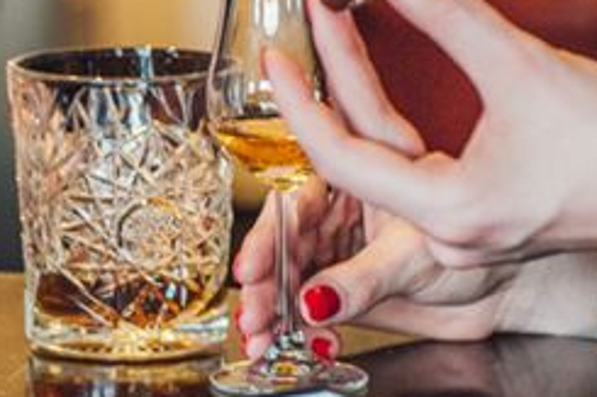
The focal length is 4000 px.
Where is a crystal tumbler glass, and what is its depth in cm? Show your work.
Location: (120, 203)
Edge pixels: (101, 49), (137, 359)
Span in the image = √((137 − 101)² + (359 − 49)²) = 312 px
Actual span ≈ 11.1 cm
Depth = focal length × actual span ÷ span in the image = 4000 × 11.1 ÷ 312 = 142.3 cm
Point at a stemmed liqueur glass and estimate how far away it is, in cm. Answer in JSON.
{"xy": [269, 144], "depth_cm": 135.9}
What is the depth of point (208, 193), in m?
1.422
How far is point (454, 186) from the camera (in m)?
1.270
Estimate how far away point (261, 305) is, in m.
1.441
